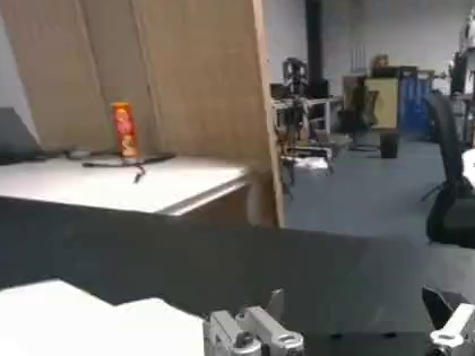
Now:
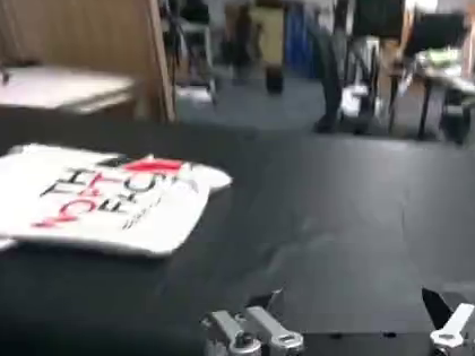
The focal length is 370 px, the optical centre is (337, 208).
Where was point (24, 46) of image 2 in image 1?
[166, 139]
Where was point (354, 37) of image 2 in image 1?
[474, 102]
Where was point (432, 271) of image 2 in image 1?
out of view
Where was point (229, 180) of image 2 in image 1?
hidden
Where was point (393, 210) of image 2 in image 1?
out of view
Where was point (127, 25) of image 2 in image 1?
[248, 114]
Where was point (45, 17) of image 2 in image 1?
[184, 114]
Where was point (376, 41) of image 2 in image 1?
out of view
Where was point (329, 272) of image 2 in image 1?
out of view
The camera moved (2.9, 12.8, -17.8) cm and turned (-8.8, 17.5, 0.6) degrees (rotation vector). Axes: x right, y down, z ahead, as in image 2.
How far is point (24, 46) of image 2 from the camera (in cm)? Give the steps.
In image 1: (166, 139)
Lens distortion: too large to triangulate
Estimated depth ~ 146.6 cm
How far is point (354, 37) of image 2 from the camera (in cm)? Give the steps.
In image 1: (474, 102)
Lens distortion: small
With the camera's turn undone = (474, 102) rotated by (8.8, -17.5, -0.6) degrees = (358, 45)
Disparity in y = 45 - 37 = 8 px, too small to triangulate
Estimated depth ~ 241.9 cm
